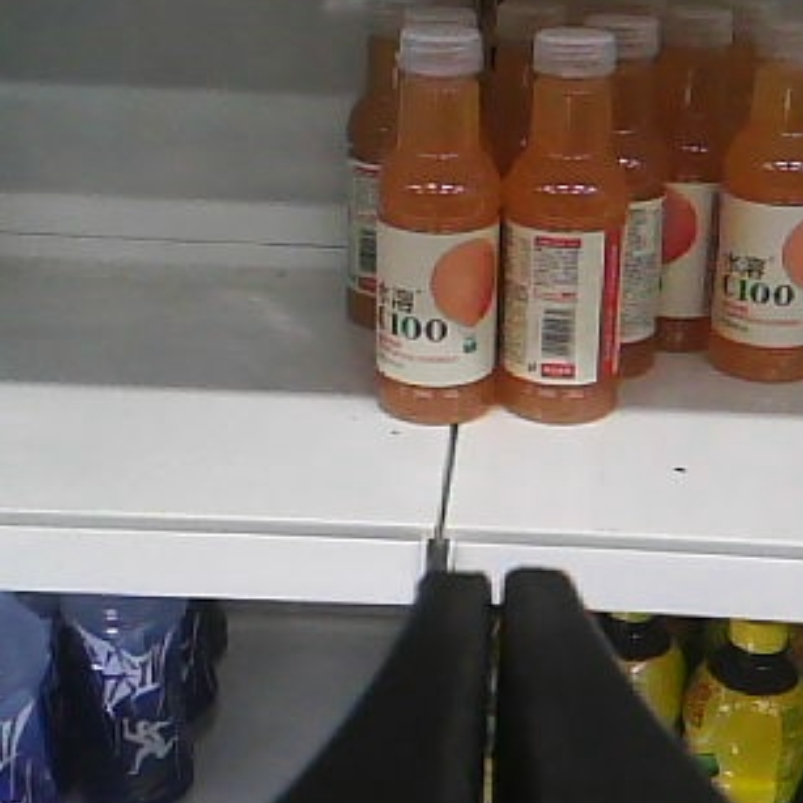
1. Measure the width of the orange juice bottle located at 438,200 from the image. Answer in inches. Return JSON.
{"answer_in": 2.3}
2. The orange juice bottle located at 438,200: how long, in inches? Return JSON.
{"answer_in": 7.7}
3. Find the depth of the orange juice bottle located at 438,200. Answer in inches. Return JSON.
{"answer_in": 24.5}
